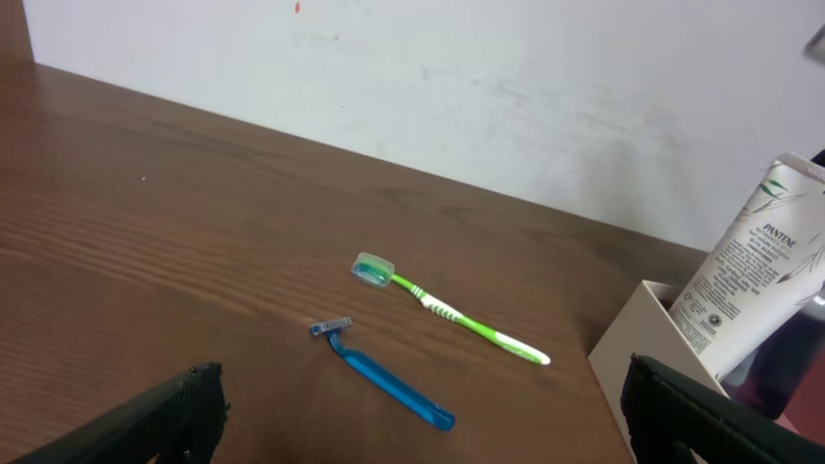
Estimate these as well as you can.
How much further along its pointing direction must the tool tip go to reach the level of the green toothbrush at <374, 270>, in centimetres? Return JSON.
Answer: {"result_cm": 25.1}
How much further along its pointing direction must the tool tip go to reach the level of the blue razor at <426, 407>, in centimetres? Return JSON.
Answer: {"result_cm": 12.7}
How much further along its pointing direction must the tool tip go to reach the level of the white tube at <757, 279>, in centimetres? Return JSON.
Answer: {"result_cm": 13.2}
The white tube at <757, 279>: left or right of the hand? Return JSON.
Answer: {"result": "right"}
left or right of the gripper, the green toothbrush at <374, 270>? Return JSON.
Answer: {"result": "left"}
